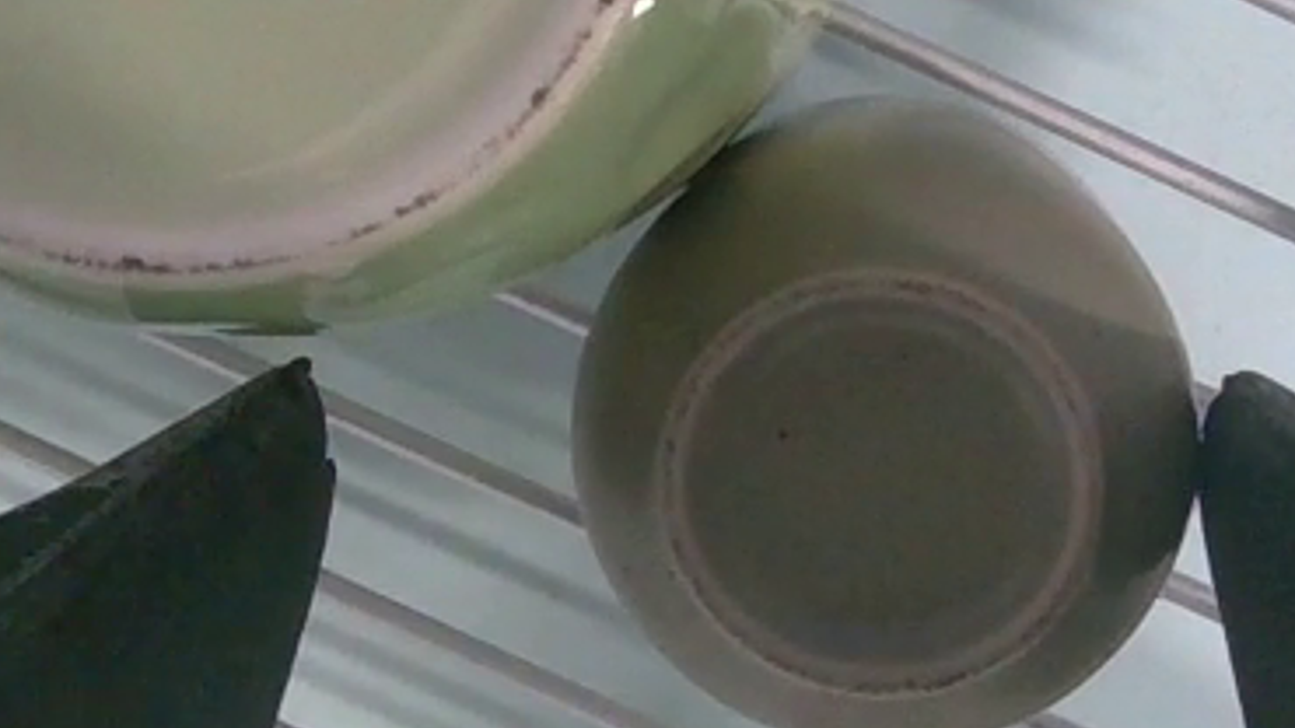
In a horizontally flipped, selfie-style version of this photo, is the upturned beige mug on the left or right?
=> left
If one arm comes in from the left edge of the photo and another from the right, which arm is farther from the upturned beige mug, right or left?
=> left
